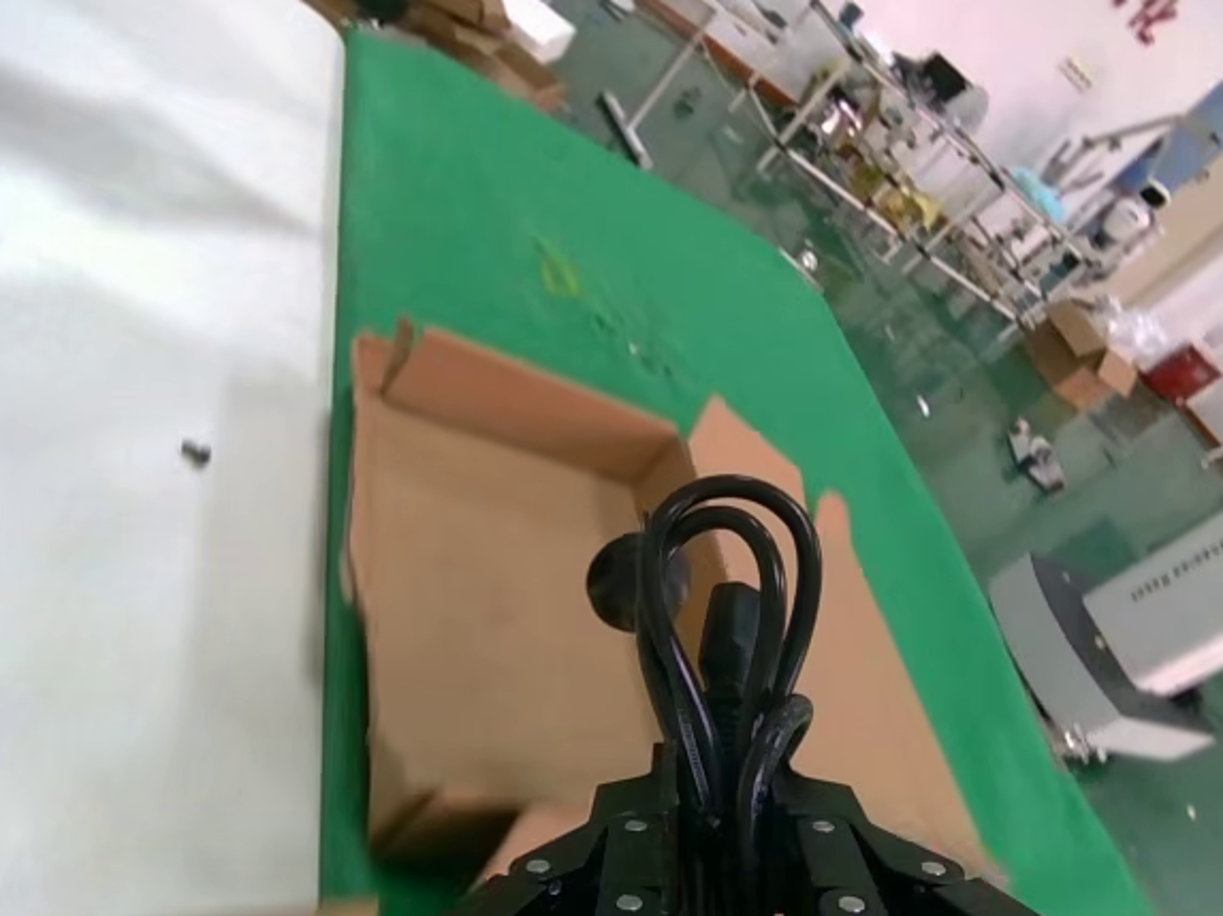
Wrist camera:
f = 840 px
Prompt: depth of the box at (1068,349)
I need it in meters. Round it.
Response: 5.1 m

Prompt: For the box at (1068,349), is its width over 0.7 m? Write 1 for yes and 0 for no.
Response: 0

Prompt: How long is the box at (1068,349)? I need it in meters. Round it.
Response: 0.6 m

